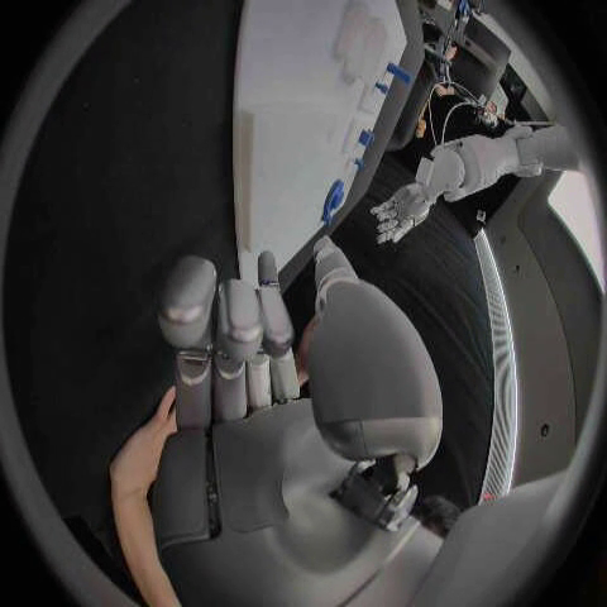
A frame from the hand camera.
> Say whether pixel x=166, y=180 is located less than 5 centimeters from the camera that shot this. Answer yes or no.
No.
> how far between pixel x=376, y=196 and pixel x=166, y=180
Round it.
Roughly 175 centimeters.
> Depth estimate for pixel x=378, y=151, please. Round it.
Roughly 48 centimeters.
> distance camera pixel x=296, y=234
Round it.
Roughly 28 centimeters.
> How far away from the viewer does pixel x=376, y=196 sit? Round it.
Roughly 142 centimeters.
